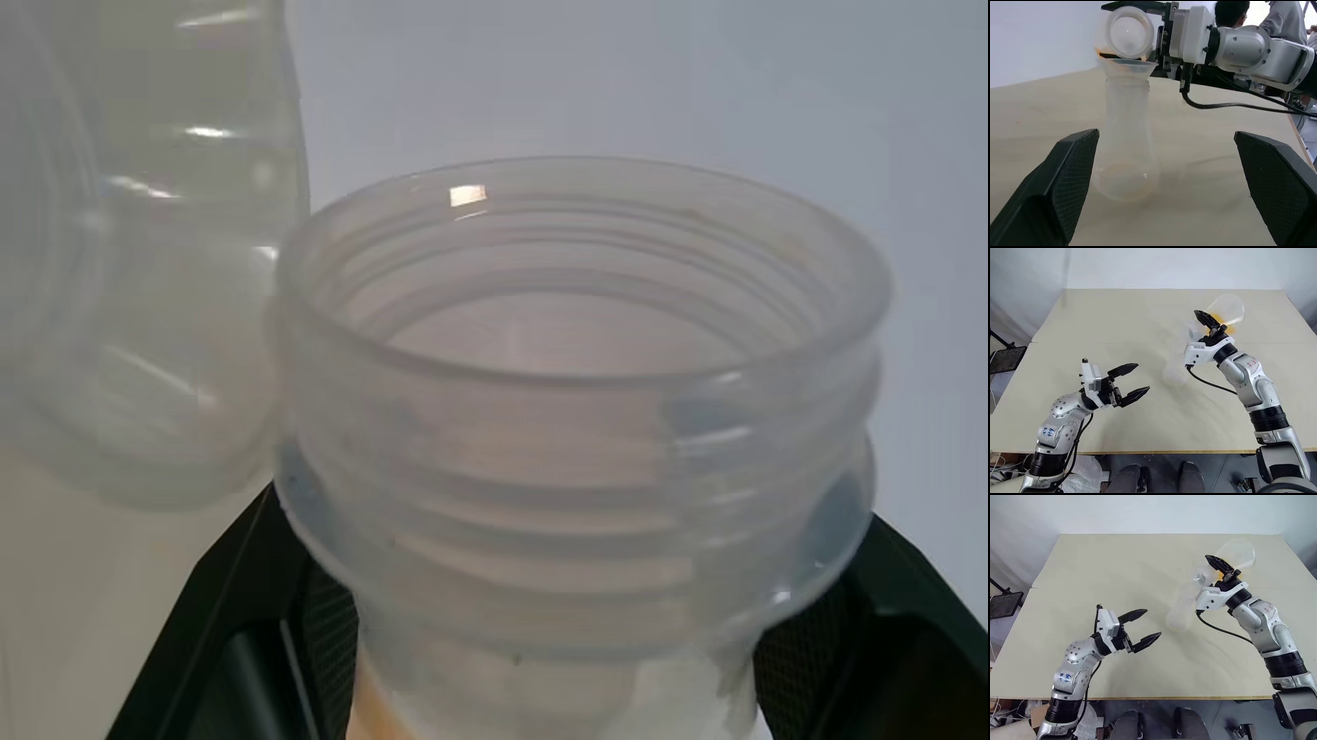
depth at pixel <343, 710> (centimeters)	7
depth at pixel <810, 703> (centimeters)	7
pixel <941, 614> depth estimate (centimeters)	6
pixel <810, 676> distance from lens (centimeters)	7
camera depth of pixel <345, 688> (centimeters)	7
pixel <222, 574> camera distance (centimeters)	7
